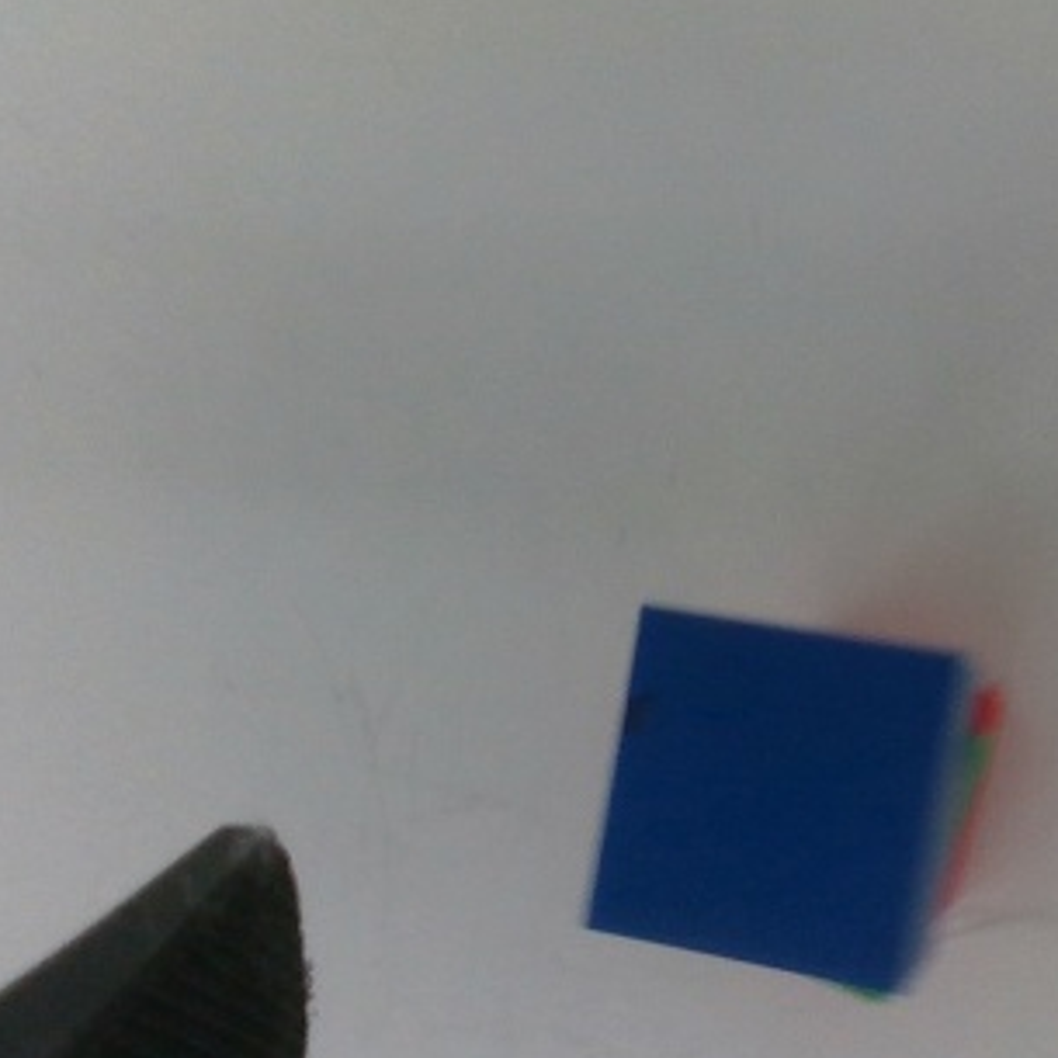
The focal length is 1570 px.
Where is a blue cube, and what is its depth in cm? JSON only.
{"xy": [775, 778], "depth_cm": 23.6}
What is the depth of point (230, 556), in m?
0.42
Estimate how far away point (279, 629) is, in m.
0.41
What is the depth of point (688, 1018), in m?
0.38
